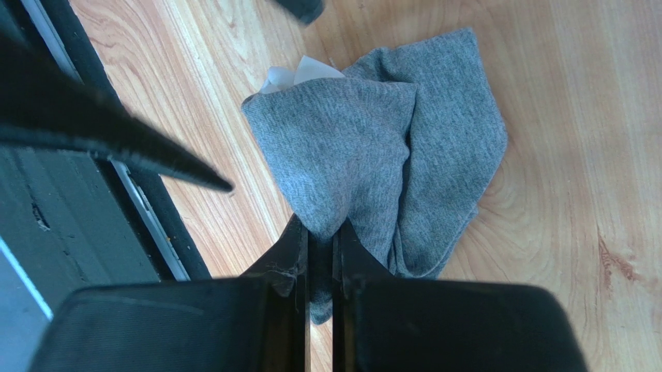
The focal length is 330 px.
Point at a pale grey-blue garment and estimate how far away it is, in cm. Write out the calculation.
Location: (410, 111)
Edges: (290, 205), (506, 133)
Size in pixels = sqrt((506 - 290)^2 + (205 - 133)^2) = 228 px
Actual size ≈ 8.2 cm
Depth = focal length * actual size / size in pixels = 330 * 8.2 / 228 = 11.9 cm
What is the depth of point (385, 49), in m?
0.130
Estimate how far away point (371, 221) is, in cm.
13.4
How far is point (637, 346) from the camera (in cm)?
14.9
